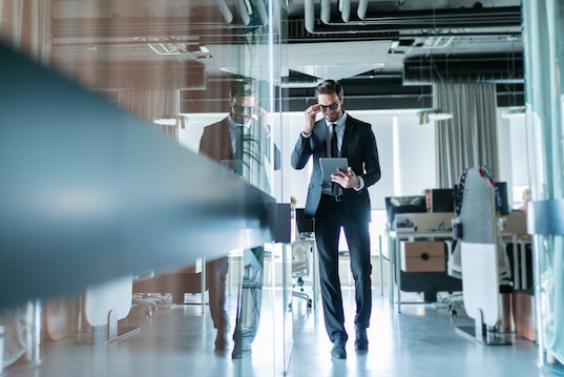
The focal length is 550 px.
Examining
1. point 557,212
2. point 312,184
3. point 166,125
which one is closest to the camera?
point 166,125

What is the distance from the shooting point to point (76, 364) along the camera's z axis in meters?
0.29

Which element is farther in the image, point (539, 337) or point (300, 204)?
point (300, 204)

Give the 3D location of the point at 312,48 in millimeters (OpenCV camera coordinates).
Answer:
(379, -1736, 6828)

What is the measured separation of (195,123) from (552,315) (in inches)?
99.7

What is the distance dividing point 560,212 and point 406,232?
2545mm

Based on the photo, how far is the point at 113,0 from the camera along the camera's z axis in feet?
1.17

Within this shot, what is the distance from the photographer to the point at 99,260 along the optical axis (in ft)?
0.88

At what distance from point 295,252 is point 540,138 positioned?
2951mm

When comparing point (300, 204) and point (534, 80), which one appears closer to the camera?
point (534, 80)

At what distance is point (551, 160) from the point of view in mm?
2577

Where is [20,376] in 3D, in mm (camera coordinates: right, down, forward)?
(-121, 87, 258)

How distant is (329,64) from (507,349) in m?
4.77

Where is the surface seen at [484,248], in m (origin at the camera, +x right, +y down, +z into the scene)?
(1.28, 0.38, 3.47)

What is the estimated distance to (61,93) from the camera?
222 millimetres

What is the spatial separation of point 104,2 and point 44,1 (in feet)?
0.20

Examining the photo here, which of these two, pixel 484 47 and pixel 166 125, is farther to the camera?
pixel 484 47

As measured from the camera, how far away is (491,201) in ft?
11.0

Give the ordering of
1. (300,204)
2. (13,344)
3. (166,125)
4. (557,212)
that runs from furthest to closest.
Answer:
1. (300,204)
2. (557,212)
3. (166,125)
4. (13,344)

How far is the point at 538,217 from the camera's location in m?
2.65

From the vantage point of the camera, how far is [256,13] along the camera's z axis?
4.55 feet

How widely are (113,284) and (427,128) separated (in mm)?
9897

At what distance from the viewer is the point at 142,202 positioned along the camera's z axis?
328 millimetres
